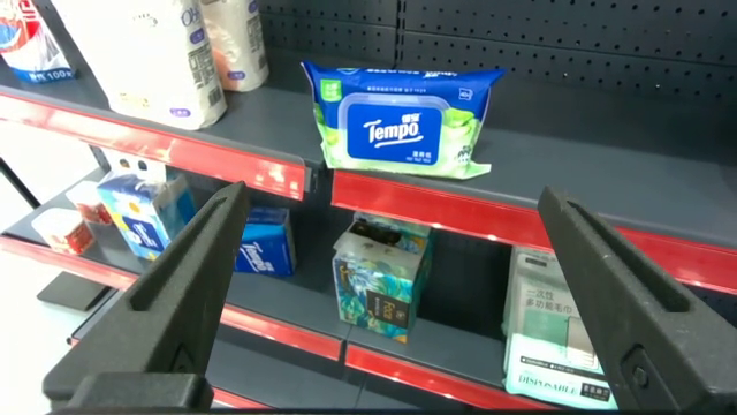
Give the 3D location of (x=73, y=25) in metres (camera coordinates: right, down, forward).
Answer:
(-0.328, -0.211, 0.424)

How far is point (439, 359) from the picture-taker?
66.7 centimetres

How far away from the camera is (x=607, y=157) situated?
43.8cm

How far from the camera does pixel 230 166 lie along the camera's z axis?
17.71 inches

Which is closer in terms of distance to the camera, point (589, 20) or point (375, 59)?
point (589, 20)

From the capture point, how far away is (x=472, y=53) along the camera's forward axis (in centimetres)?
58.2

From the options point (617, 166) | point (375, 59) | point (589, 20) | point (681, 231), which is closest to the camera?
point (681, 231)

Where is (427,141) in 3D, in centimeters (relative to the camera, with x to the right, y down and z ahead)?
(6.1, -7.3, 38.0)

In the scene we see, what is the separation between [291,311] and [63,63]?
1.777 ft

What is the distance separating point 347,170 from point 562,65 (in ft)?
1.234

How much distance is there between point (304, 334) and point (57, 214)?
69.1 cm

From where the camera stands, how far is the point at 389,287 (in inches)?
23.01

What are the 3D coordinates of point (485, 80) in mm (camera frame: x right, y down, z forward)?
(114, -128, 361)

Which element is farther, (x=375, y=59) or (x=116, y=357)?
(x=375, y=59)

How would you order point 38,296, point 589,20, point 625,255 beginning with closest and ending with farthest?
1. point 625,255
2. point 589,20
3. point 38,296

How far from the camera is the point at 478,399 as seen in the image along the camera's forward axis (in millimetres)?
645

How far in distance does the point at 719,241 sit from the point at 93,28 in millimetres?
665

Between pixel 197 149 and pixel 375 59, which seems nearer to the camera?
pixel 197 149

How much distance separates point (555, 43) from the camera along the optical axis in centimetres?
53.7

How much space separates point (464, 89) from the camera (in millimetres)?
363

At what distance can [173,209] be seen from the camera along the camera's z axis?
0.740 m

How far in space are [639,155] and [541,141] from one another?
111mm

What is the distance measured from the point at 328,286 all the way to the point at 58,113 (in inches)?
20.35
